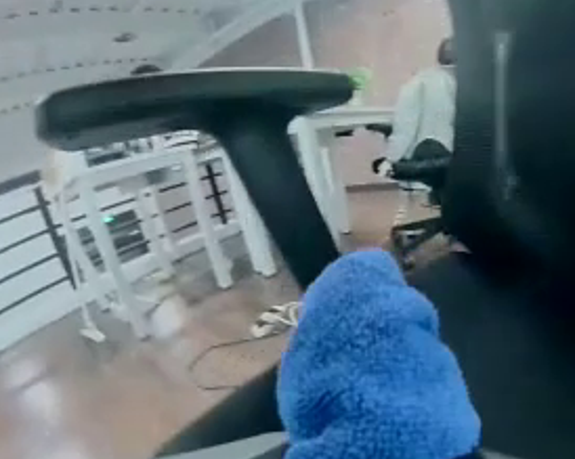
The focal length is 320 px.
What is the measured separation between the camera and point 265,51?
404.9 cm

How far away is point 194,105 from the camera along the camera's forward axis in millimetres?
225

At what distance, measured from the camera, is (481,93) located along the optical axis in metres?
0.291

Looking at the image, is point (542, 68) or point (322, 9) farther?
point (322, 9)

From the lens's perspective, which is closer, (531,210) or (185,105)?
(185,105)

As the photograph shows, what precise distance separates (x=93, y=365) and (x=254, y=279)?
90.4 cm

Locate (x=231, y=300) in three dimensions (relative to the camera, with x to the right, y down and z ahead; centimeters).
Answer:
(-28.1, 34.6, 155.9)

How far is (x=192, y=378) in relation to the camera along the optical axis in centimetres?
103.3

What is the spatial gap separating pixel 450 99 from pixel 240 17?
3.914 meters

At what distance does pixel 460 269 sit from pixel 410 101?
1.138 meters

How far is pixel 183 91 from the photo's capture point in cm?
21.8

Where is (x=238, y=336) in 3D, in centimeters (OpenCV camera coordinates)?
(-20.5, 41.9, 122.6)

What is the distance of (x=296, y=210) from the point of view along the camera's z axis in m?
0.270

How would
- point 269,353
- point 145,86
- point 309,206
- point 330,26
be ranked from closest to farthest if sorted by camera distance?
1. point 145,86
2. point 309,206
3. point 269,353
4. point 330,26

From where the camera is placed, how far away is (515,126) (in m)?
0.275

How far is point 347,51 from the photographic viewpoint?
3272 millimetres

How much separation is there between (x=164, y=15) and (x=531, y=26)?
17.260ft
